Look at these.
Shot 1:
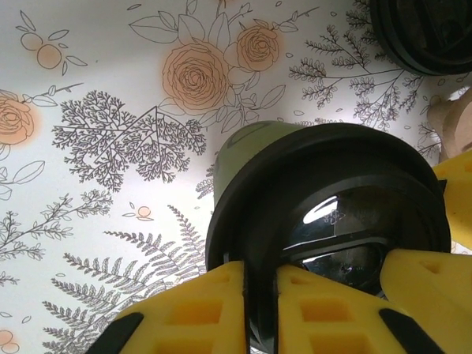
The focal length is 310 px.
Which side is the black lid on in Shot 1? Right
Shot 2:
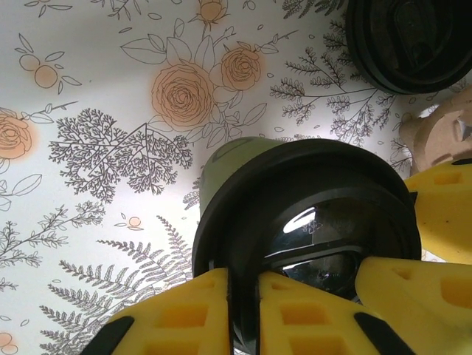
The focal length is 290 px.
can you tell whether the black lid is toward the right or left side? Right
